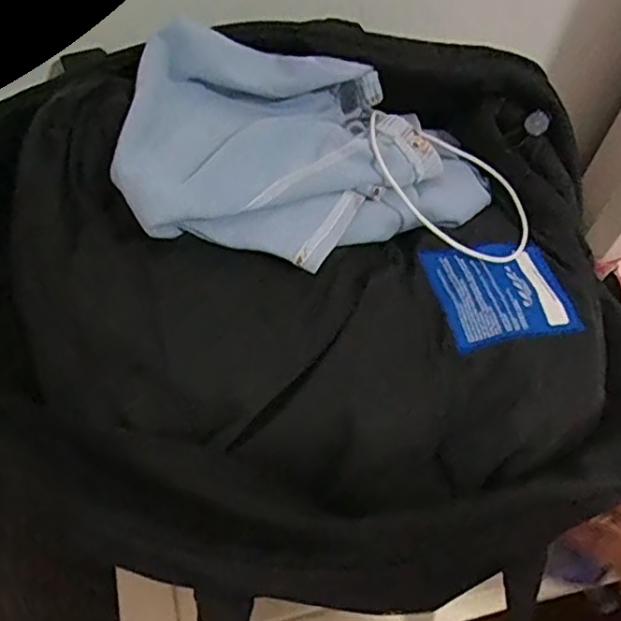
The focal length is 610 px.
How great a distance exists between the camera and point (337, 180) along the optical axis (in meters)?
0.35

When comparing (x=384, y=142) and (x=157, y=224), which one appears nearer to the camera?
(x=157, y=224)

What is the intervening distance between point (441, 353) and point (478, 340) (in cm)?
2.4

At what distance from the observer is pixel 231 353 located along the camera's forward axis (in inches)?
12.84

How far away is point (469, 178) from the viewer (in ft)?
1.39

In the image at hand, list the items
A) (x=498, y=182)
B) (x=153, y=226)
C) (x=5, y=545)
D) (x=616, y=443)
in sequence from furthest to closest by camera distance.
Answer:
(x=5, y=545), (x=498, y=182), (x=616, y=443), (x=153, y=226)

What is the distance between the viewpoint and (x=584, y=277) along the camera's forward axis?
39.7 cm

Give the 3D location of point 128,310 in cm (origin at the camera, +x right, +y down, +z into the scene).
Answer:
(-9.8, 0.0, 32.6)

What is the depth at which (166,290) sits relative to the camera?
32.3 centimetres

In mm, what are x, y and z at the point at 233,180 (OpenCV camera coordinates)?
(-43, -73, 338)

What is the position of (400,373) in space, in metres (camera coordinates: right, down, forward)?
(0.050, 0.035, 0.335)

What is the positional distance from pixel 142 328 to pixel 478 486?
0.657ft

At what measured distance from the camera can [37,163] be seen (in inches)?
13.64

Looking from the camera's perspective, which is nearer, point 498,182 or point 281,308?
point 281,308

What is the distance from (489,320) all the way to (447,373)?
0.04 m

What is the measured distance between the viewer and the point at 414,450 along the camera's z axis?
0.33m

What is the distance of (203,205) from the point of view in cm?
32.5

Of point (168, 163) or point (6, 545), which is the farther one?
point (6, 545)

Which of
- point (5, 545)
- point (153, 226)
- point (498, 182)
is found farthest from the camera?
point (5, 545)

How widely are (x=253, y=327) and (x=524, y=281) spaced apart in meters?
0.17

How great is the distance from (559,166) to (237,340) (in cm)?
27.3

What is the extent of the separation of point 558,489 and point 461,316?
0.357 ft

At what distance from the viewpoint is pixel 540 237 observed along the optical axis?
40.9cm
